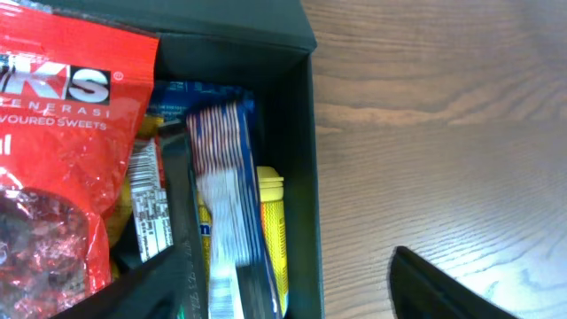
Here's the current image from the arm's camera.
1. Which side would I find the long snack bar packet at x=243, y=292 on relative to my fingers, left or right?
Left.
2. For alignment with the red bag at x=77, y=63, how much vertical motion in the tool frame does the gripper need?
Up by 0.056 m.
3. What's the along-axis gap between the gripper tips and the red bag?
0.054 m.
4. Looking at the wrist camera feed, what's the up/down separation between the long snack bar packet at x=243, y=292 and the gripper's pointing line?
Down by 0.055 m.
